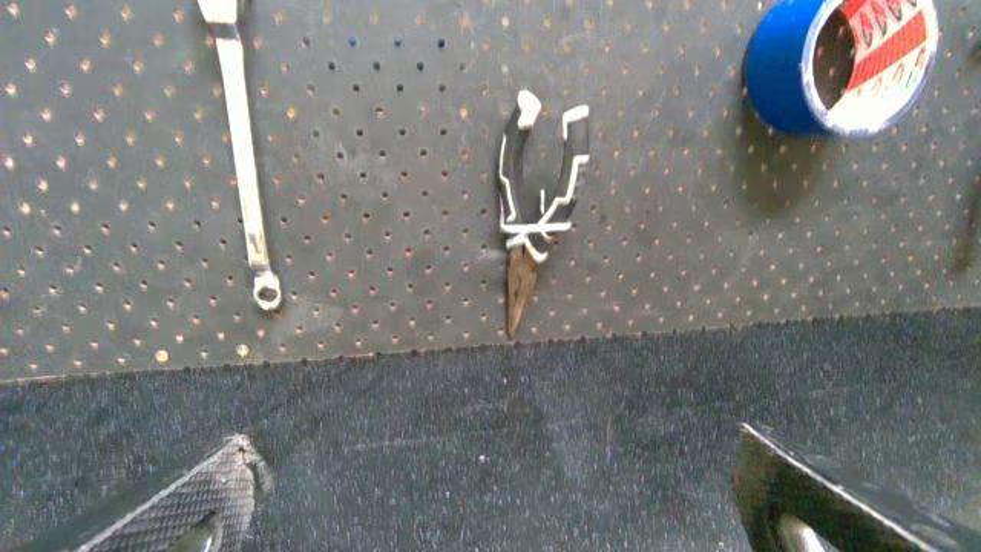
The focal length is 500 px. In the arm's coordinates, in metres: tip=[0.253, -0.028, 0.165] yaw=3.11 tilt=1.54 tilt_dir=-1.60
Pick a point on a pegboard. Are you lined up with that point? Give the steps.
Pegboard: at (383, 183)
Where the gripper would land if lowered straight down: below the image
Gap right in the image ≈ -0.076 m
Gap up in the image ≈ 0.237 m
Image right, in the arm's axes = (cos(yaw), sin(yaw)) = (cos(3.11), sin(3.11)) = (-1.000, 0.032)
Image up, in the arm's axes = (-sin(yaw), cos(yaw)) = (-0.032, -1.000)
Move = gap right · image right + gap up · image up = -0.076 · (-1.000, 0.032) + 0.237 · (-0.032, -1.000) = (0.068, -0.239) m
New position = tip + move = (0.253, -0.028) + (0.068, -0.239) = (0.321, -0.267) m
Distance to move = √(0.068² + (-0.239)²) = 0.248 m
Lined up (within 0.02 m)? 0.248 ≥ 0.02, so no
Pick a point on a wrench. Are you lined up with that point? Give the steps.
Wrench: at (242, 154)
Where the gripper would land if lowered straight down: below the image
Gap right in the image ≈ -0.155 m
Gap up in the image ≈ 0.215 m
Image right, in the arm's axes = (cos(yaw), sin(yaw)) = (cos(3.11), sin(3.11)) = (-1.000, 0.032)
Image up, in the arm's axes = (-sin(yaw), cos(yaw)) = (-0.032, -1.000)
Move = gap right · image right + gap up · image up = -0.155 · (-1.000, 0.032) + 0.215 · (-0.032, -1.000) = (0.148, -0.220) m
New position = tip + move = (0.253, -0.028) + (0.148, -0.220) = (0.401, -0.248) m
Distance to move = √(0.148² + (-0.220)²) = 0.265 m
Lined up (within 0.02 m)? 0.265 ≥ 0.02, so no
